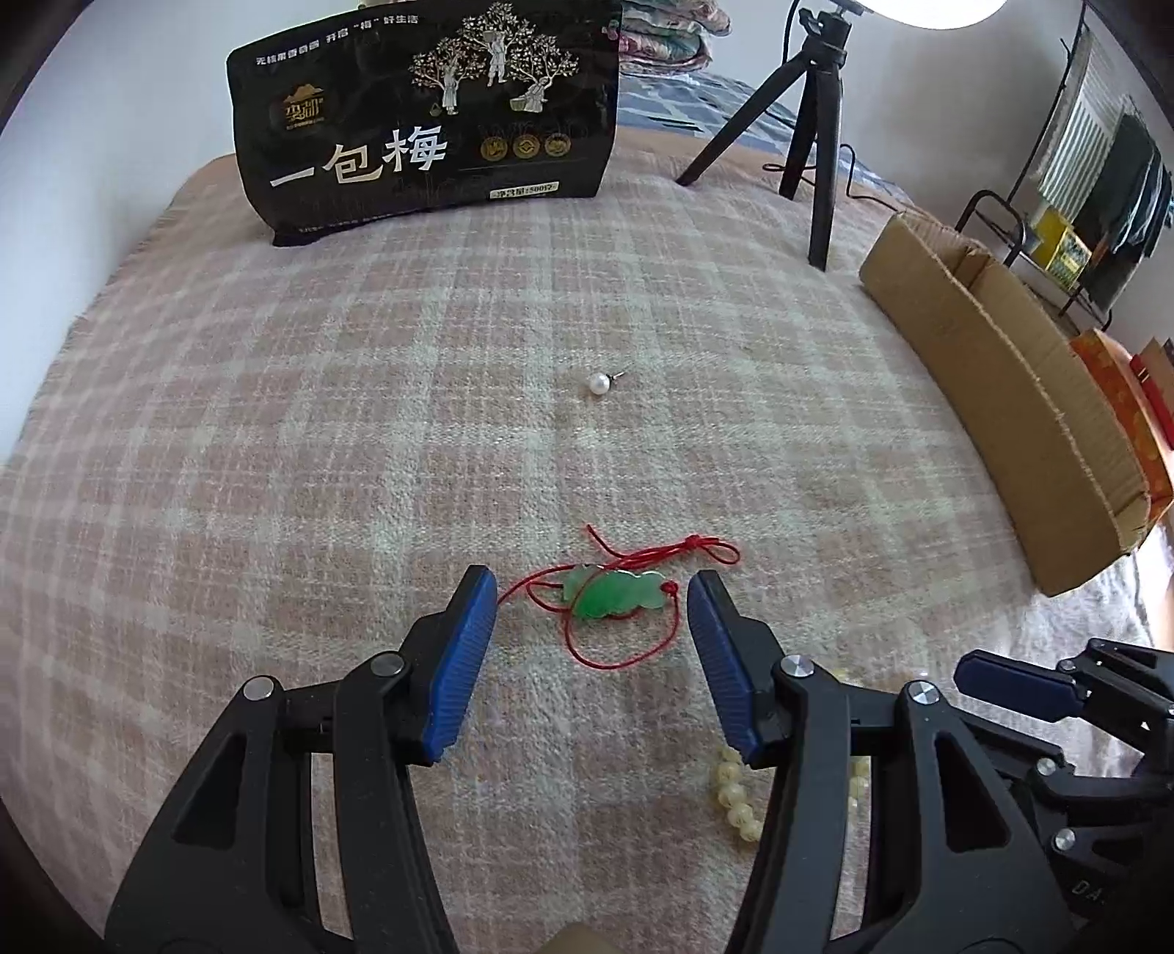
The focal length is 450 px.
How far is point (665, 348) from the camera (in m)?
0.19
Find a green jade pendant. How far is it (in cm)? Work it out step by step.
Pixel: (615, 595)
Endpoints: (563, 592), (663, 592)
Size in pixels = 663 - 563 = 100 px
Actual size ≈ 3.0 cm
Depth = focal length × actual size / size in pixels = 450 × 3.0 / 100 = 13.5 cm
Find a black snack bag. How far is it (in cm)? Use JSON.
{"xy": [429, 122], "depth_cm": 19.6}
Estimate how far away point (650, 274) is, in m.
0.22
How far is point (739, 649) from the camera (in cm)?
8.1
